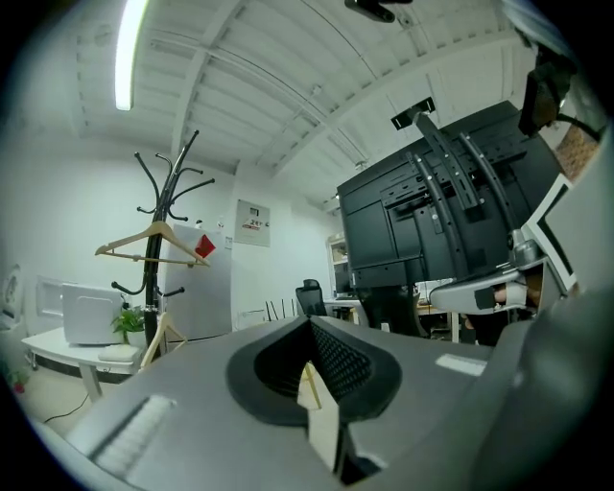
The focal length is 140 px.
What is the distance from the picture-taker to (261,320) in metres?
1.50

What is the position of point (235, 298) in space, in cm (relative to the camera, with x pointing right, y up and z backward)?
(-72.8, -56.5, -138.4)

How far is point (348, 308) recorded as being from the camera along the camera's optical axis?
1.94 metres

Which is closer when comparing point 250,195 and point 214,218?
point 214,218

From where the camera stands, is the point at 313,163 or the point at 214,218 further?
the point at 313,163

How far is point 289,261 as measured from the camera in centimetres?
200.5

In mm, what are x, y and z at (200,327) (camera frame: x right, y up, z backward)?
(-743, -591, -820)

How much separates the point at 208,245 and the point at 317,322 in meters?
1.20

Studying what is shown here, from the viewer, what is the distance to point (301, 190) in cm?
282.6

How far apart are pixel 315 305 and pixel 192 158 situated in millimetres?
2743

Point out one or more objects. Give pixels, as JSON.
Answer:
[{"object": "wooden hanger", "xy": [144, 244]}]

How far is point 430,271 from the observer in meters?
0.45

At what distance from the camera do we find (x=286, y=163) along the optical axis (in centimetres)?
192.8

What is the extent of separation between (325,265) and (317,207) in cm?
128.7

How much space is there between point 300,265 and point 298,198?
1342mm

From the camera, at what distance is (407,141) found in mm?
1628

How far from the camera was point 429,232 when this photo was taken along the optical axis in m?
0.47

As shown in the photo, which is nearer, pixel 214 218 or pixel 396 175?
pixel 396 175
